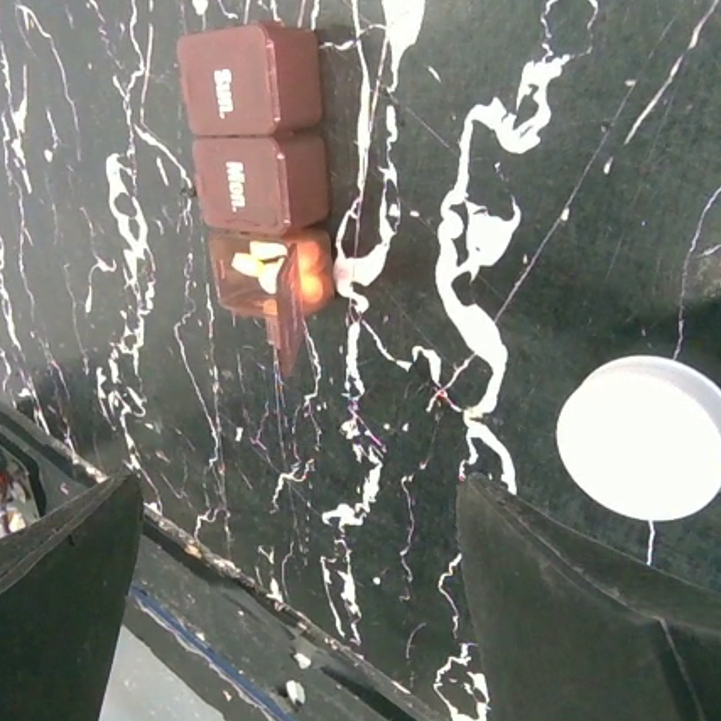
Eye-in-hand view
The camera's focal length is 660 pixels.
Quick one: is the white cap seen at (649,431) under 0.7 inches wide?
no

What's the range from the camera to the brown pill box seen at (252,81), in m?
0.182 meters

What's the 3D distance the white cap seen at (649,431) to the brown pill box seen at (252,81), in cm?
13.7 centimeters

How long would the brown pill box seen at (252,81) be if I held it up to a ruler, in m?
0.042 meters

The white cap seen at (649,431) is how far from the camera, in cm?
15.3 centimeters

